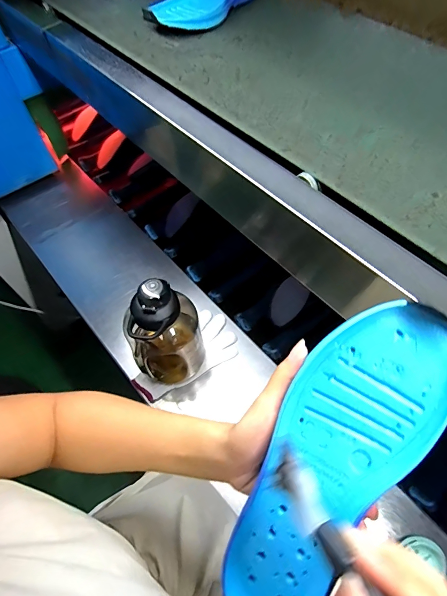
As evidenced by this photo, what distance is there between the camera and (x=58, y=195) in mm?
1017

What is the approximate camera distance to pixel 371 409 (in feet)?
0.815

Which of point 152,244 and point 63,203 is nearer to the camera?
point 152,244

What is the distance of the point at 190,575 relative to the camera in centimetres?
37.6

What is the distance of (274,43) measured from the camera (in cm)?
58.3

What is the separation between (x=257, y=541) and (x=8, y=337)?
3.669 feet

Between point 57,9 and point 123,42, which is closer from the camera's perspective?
point 123,42

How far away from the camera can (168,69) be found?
0.546 metres

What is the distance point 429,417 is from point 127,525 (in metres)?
0.338

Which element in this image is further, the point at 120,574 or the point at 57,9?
the point at 57,9

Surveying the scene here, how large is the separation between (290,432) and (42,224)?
2.921ft

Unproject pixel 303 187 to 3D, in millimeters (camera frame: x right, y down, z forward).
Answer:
(87, -118, 398)

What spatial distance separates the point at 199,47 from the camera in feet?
1.892

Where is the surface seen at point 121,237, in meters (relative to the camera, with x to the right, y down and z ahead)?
(-0.251, -0.149, 0.934)

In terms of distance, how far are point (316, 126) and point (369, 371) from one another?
33.4cm

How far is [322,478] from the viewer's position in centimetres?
25.8

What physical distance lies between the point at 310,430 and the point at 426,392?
3.24 inches

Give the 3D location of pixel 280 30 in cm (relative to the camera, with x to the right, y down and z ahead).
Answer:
(9.1, -42.3, 60.0)

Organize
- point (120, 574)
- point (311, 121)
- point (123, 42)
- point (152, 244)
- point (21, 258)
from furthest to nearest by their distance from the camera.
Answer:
1. point (21, 258)
2. point (152, 244)
3. point (123, 42)
4. point (311, 121)
5. point (120, 574)

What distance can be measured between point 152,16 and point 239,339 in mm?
552

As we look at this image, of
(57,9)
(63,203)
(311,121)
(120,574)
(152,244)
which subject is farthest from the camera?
(63,203)

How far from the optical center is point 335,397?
0.258 meters

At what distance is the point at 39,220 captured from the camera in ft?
3.156
